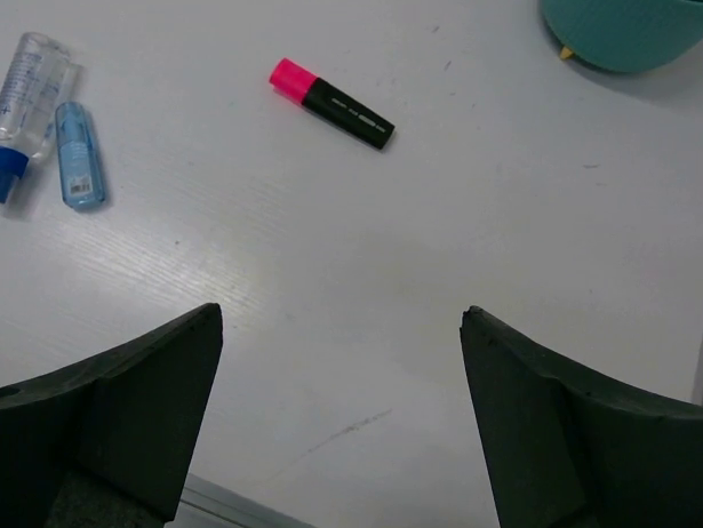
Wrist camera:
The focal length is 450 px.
Between point (329, 328) and point (262, 370), what's the distance? Give it in cm. about 5.5cm
Between point (26, 456) and point (158, 94), what's the distance? Give it in cm. about 34.7cm
Between point (588, 496) and point (535, 263), what's the distance? Give it in cm. about 29.9cm
Find the depth of point (158, 94). Give it in cm. about 35.2cm
For this image, determine the depth of point (696, 48). Give it in cm. about 40.4cm
From the camera's point of view, which is nearer: point (588, 496) or point (262, 370)? point (588, 496)
Range to point (26, 456)? Give it in cm. about 6.4cm
What's the camera's distance to point (329, 328)? Give it in cm. about 32.3cm
